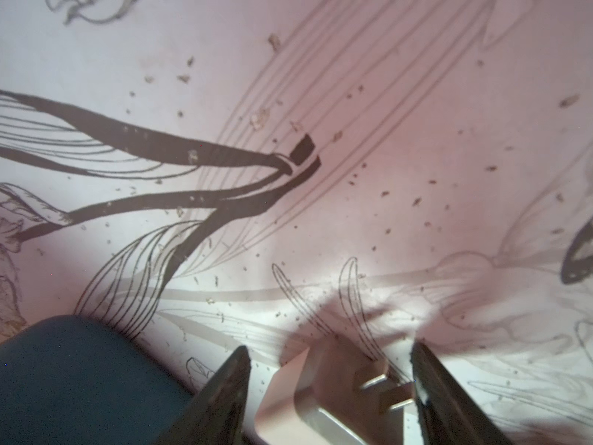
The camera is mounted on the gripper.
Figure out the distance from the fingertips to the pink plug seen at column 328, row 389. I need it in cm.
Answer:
0.9
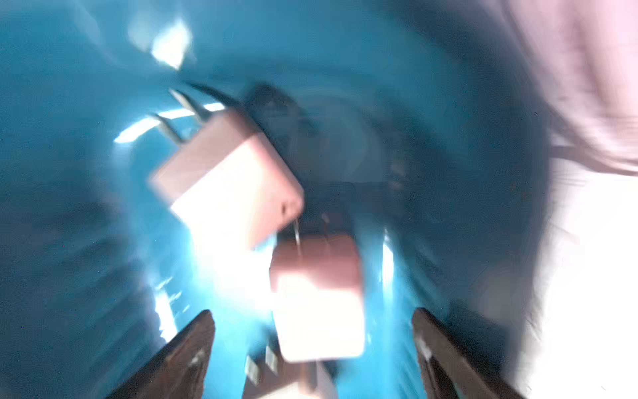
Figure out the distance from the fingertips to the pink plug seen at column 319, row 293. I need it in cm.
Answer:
1.2
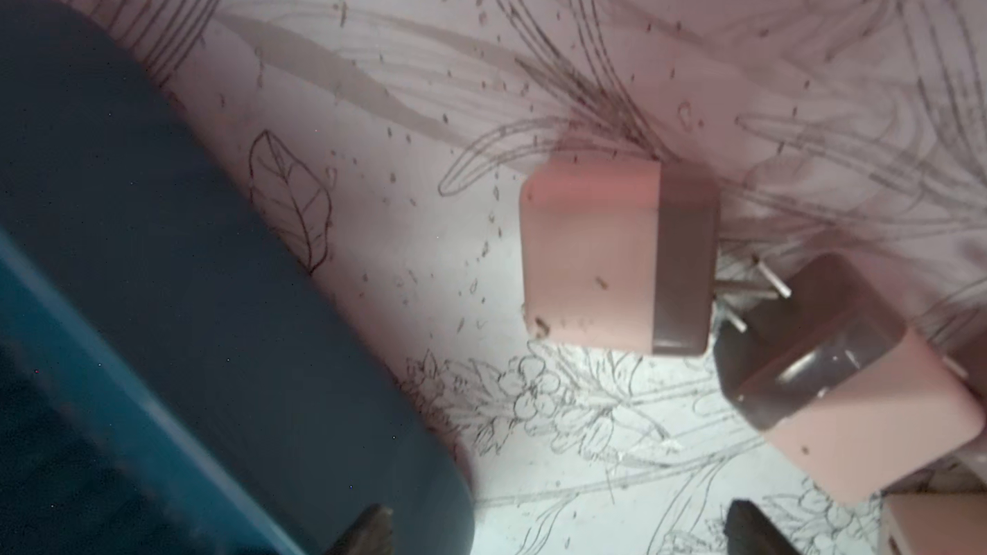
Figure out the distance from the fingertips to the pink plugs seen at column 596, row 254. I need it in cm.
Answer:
5.5
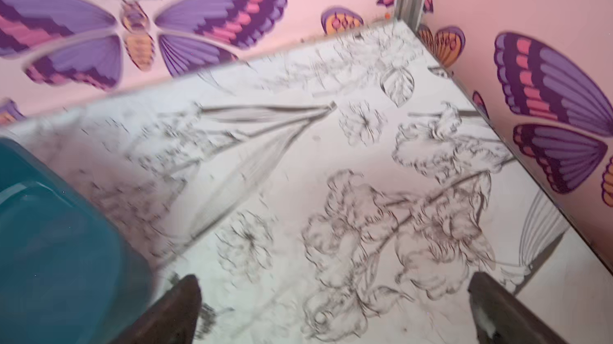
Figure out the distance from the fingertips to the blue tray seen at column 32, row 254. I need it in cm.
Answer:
33.7
